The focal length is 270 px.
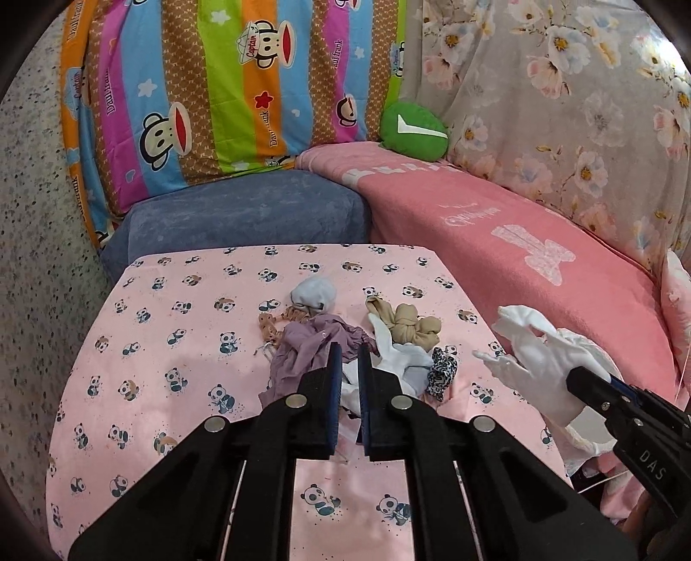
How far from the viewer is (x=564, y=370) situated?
0.125 m

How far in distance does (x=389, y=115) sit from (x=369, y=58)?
1.037 feet

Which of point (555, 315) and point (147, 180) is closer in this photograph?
point (555, 315)

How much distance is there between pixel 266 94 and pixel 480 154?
93.7cm

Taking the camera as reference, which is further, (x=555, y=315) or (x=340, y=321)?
(x=555, y=315)

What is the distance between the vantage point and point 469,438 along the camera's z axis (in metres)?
0.063

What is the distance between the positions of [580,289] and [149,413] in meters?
0.793

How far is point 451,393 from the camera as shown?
0.285 meters

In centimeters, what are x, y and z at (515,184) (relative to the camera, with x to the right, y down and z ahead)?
(72.2, -43.2, 95.1)

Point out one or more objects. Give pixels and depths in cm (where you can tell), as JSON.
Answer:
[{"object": "tan knotted cloth", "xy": [406, 326], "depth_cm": 32.8}, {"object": "purple rag", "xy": [302, 345]}, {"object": "black-and-white scrunchie", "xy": [443, 371], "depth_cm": 24.9}, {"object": "panda-print table", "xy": [173, 311], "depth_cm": 34.2}, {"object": "pale blue wad", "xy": [314, 294], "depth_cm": 34.1}]

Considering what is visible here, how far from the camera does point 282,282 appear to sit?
1.366 feet

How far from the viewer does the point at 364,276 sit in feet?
1.479

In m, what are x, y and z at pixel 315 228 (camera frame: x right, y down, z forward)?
(-0.101, -0.153, 0.726)

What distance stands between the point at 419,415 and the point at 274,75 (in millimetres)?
994

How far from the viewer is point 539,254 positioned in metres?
0.521

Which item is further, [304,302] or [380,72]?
[380,72]

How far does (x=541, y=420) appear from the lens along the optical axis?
248 millimetres

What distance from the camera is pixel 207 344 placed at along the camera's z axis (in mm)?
306
